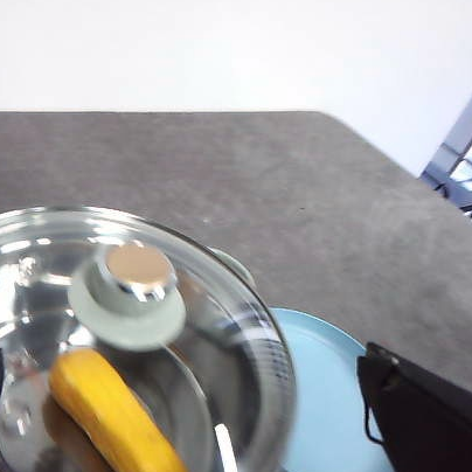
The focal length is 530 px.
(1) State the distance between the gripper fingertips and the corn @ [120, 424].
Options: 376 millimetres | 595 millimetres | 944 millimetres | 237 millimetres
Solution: 237 millimetres
